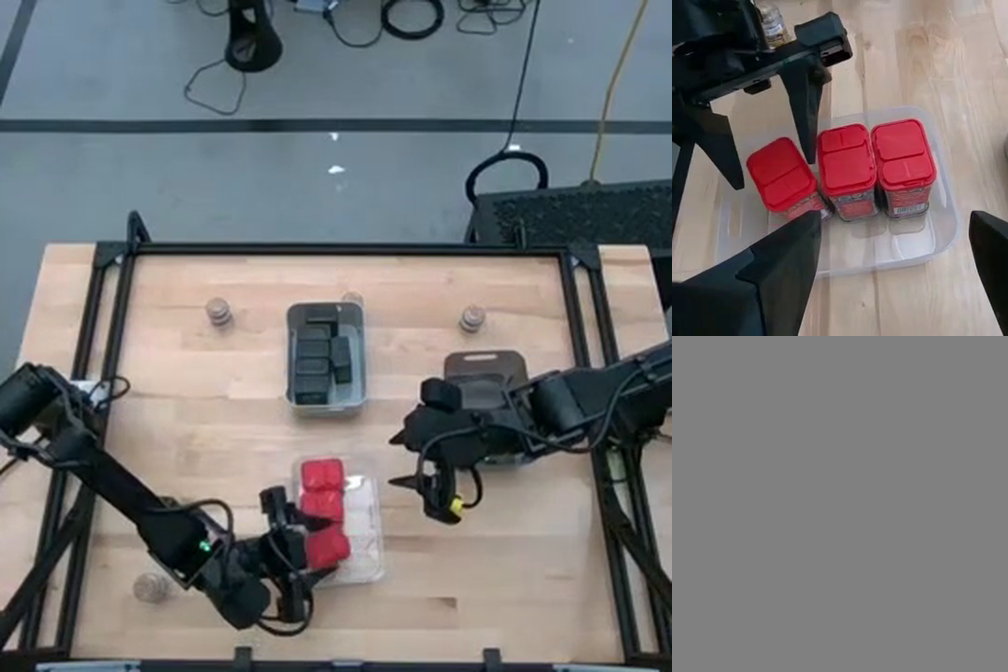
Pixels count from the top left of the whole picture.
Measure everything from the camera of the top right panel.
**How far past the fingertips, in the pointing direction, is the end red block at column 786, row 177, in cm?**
~14.4cm

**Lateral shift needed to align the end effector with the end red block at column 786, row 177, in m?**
Left 0.080m

